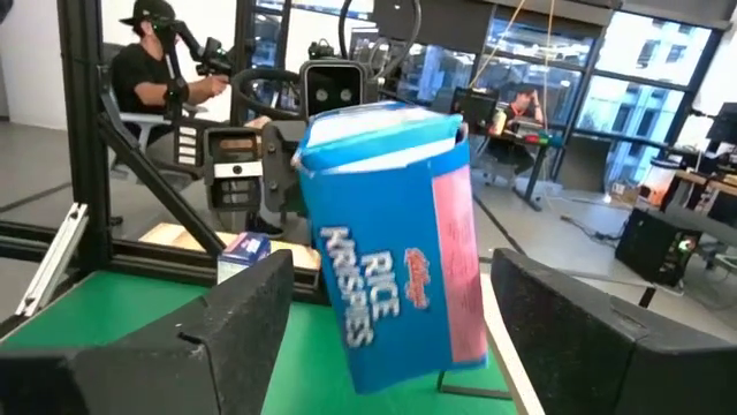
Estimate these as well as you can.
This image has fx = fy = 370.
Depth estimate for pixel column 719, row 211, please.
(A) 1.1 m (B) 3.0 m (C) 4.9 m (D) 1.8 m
(B) 3.0 m

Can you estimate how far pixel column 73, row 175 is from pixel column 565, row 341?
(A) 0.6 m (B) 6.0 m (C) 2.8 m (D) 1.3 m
(A) 0.6 m

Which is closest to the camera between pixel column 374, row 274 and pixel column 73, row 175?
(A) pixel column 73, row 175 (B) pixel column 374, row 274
(B) pixel column 374, row 274

